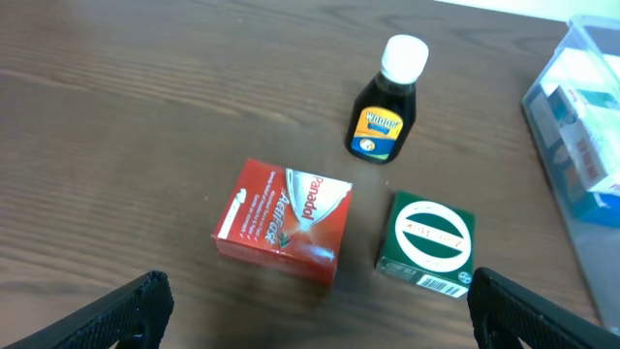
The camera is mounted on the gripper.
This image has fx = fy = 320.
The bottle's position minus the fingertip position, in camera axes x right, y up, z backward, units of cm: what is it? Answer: (5.7, 8.8, -15.1)
